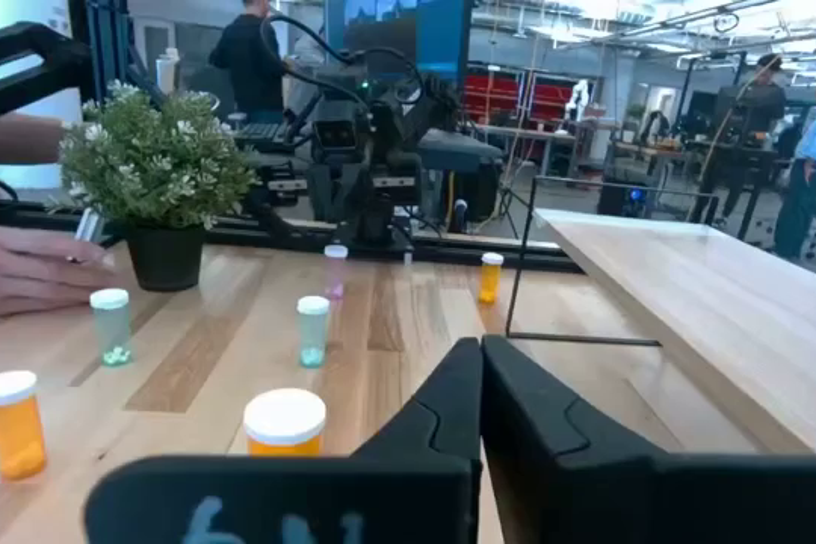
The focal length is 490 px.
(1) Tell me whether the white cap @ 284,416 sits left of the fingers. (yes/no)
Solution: yes
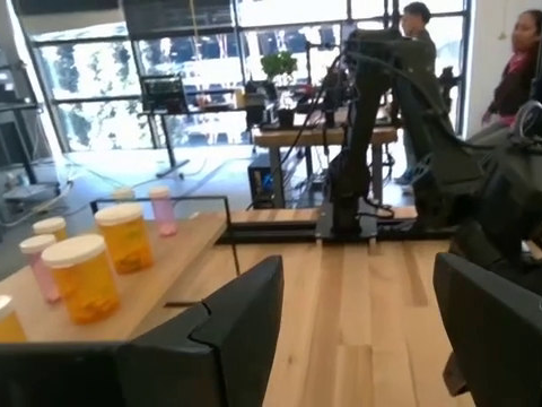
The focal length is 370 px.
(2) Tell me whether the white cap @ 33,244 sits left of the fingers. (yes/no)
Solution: yes
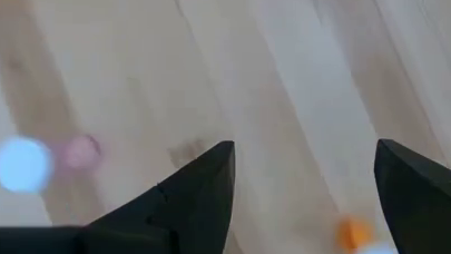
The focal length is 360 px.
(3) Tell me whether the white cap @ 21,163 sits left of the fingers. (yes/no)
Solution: yes
